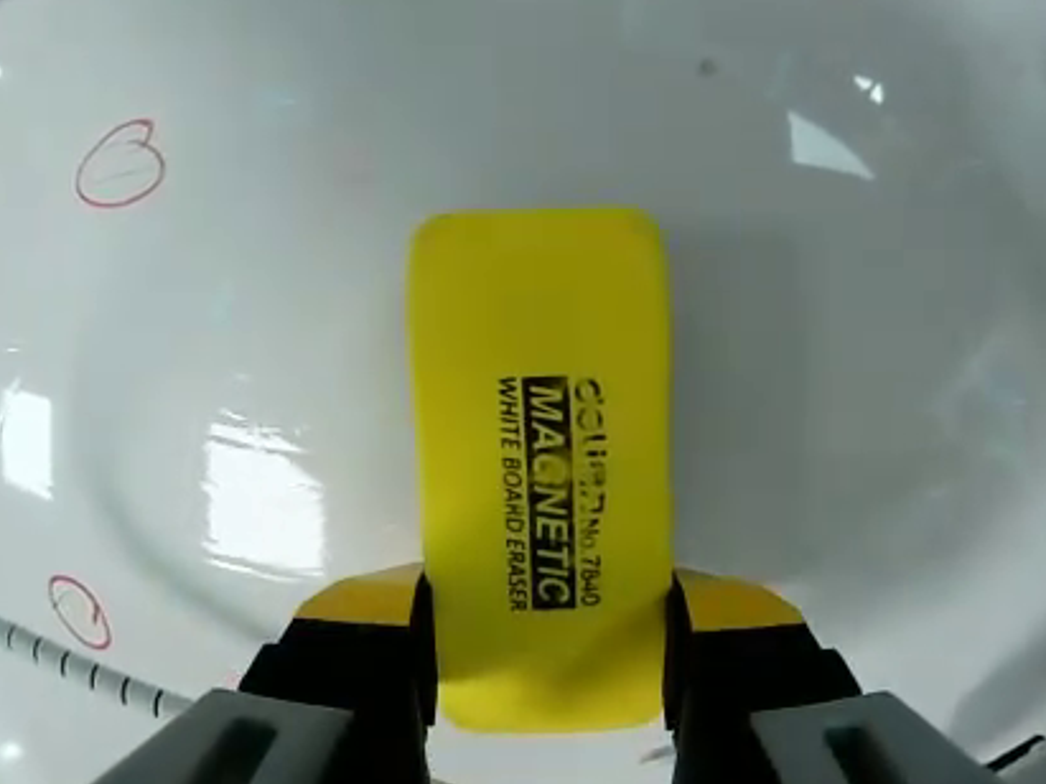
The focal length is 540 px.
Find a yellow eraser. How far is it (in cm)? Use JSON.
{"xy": [540, 332], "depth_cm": 8.9}
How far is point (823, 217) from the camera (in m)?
0.127
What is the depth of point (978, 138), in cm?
13.0
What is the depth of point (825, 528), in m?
0.122
